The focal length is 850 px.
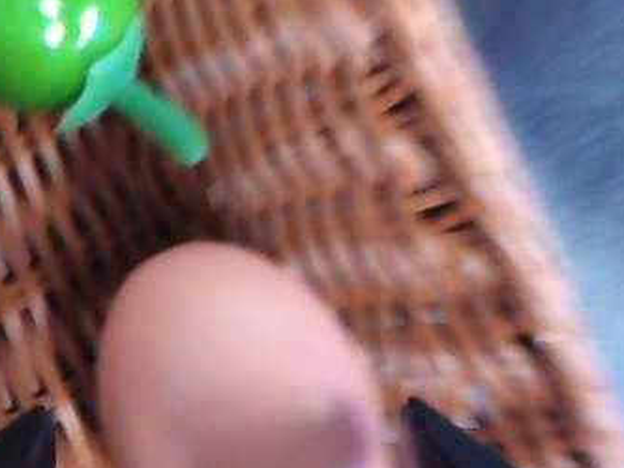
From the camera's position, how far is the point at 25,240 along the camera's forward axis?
0.484ft

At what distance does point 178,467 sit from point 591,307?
0.145 meters

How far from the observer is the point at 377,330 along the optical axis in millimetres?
152

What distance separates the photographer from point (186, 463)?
0.419 ft

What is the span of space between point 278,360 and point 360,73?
47 millimetres

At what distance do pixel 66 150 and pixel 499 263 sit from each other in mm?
78

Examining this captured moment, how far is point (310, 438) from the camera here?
0.129m

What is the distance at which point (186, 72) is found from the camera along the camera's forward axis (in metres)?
0.149

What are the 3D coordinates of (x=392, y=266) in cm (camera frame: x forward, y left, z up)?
(14.7, -1.4, -0.6)

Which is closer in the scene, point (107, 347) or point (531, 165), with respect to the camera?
point (107, 347)

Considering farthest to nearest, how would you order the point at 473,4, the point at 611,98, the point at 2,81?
the point at 611,98, the point at 473,4, the point at 2,81

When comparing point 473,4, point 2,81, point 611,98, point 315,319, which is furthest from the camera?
point 611,98

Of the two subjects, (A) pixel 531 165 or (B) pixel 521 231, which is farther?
(A) pixel 531 165

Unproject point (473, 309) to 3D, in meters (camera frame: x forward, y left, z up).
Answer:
(0.143, -0.026, -0.012)

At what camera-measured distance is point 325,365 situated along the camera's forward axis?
0.447 feet

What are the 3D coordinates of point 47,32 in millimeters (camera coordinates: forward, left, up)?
(117, 37, 28)

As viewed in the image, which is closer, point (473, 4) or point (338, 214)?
point (338, 214)

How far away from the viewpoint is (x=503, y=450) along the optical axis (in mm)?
150

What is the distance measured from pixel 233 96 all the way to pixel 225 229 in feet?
0.085

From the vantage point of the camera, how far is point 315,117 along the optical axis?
142mm

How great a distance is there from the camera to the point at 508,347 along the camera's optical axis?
0.469 ft

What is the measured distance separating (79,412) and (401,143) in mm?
74

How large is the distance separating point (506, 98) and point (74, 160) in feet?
0.398
